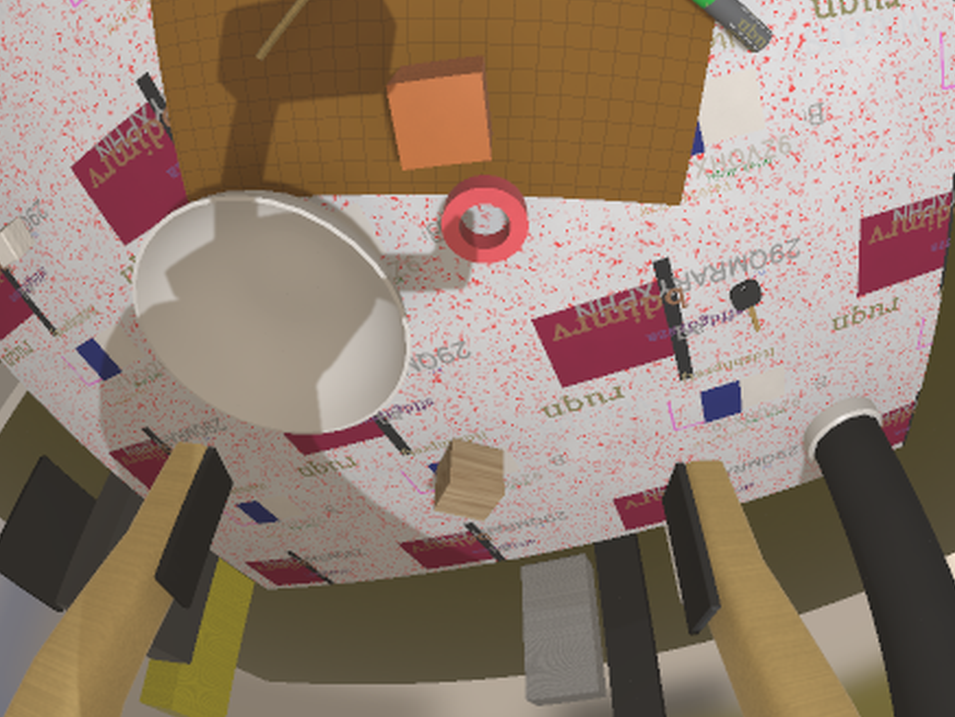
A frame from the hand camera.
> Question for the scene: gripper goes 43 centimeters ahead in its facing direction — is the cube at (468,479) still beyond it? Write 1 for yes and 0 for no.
0
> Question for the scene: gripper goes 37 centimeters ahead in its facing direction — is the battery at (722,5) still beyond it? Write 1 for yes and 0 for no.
0
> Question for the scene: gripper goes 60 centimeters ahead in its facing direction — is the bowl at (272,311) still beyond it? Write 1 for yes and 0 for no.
0
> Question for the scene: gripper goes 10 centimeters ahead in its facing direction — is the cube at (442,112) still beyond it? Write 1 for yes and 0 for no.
1
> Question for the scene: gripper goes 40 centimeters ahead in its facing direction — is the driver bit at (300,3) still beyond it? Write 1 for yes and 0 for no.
0
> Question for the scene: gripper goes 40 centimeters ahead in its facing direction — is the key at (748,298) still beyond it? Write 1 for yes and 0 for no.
0
